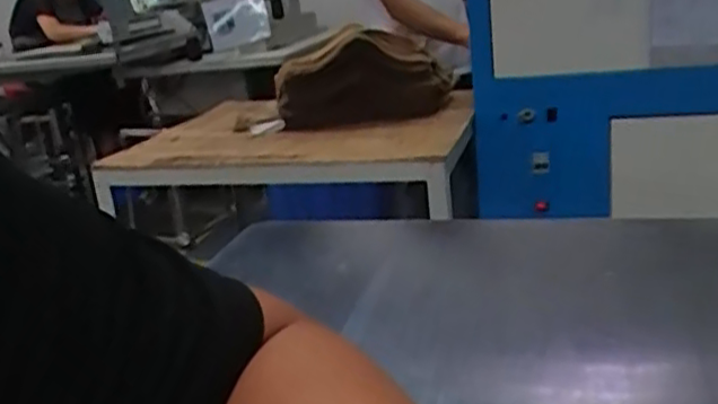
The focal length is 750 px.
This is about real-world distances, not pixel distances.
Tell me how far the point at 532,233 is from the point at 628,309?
0.354 ft

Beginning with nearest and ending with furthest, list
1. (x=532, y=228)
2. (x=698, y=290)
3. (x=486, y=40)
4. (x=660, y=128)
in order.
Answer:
(x=698, y=290) → (x=532, y=228) → (x=660, y=128) → (x=486, y=40)

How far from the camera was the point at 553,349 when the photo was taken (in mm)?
722

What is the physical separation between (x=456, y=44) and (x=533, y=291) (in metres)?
1.42

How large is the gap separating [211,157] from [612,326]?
1136 millimetres

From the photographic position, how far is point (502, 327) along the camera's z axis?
2.420ft

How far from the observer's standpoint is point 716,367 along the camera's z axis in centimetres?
65.4

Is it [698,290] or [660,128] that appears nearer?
[698,290]

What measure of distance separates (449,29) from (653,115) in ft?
2.26

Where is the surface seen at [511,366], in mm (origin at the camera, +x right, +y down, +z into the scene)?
(152, 163, 746)

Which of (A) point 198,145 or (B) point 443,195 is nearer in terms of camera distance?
(B) point 443,195

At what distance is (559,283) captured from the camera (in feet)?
2.27

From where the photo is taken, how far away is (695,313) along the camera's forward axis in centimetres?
62.5

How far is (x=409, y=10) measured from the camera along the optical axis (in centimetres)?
206.7

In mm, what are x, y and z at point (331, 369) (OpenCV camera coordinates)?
(-12, 70, 315)

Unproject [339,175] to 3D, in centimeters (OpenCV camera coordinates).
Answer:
(-3.6, -4.9, 138.2)

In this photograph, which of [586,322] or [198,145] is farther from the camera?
[198,145]

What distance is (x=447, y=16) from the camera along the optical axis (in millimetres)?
2075

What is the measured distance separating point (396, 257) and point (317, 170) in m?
0.68

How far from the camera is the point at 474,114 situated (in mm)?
1757

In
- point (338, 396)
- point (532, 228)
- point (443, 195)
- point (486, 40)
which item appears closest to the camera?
point (338, 396)

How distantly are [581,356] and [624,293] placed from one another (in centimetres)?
8.7

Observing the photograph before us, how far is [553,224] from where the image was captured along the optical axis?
2.187 ft
